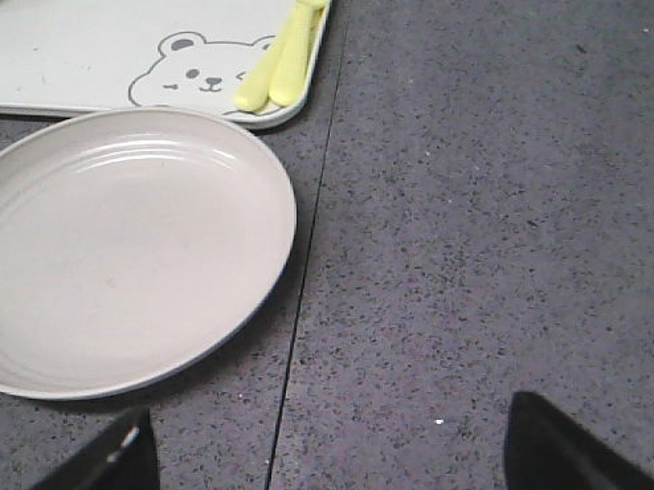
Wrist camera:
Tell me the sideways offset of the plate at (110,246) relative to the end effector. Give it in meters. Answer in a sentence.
Lining my fingers up with the plate at (110,246) takes a sideways move of 0.127 m to the left.
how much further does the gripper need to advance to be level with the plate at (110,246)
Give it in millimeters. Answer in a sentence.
Projected onto the approach axis, the distance from the fingertips to the plate at (110,246) comes to 253 mm.
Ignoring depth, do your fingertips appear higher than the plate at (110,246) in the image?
No.
